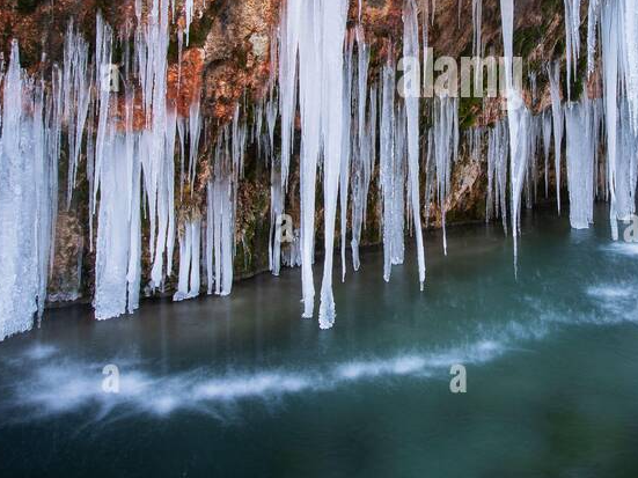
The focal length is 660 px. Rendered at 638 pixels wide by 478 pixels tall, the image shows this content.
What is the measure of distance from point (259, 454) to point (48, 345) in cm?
278

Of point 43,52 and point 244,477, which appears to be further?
point 43,52

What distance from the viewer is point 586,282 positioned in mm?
7829

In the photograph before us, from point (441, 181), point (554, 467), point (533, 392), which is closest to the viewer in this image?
point (554, 467)

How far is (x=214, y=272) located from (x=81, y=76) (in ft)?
8.83

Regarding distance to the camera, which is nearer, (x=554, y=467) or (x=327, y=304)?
(x=554, y=467)

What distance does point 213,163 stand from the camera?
7.18 meters

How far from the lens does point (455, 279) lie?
818cm

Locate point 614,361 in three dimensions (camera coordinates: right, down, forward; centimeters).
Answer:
(267, 112, 580)

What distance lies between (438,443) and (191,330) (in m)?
3.05

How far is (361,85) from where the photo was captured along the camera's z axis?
7.04 m

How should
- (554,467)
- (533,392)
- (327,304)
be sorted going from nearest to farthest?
(554,467) < (533,392) < (327,304)

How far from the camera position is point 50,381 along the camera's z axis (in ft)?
20.4

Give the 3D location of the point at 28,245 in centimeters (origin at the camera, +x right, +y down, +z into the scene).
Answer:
(-252, 0, 672)

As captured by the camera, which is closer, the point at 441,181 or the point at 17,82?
the point at 17,82

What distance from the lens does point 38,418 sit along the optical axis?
5.69m

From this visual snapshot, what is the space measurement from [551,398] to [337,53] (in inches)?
138

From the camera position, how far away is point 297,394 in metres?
5.76

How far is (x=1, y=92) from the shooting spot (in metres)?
5.98

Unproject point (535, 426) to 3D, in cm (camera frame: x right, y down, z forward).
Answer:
(163, 138, 497)

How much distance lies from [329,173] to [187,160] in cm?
165

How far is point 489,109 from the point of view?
8.73 meters

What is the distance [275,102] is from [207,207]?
1.39 m
